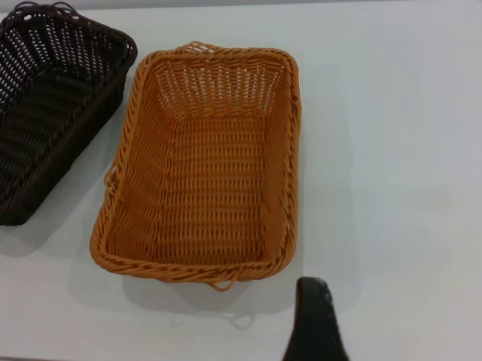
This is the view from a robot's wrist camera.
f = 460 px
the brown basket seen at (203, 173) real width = 192 millimetres
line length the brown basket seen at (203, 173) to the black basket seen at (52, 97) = 250 millimetres
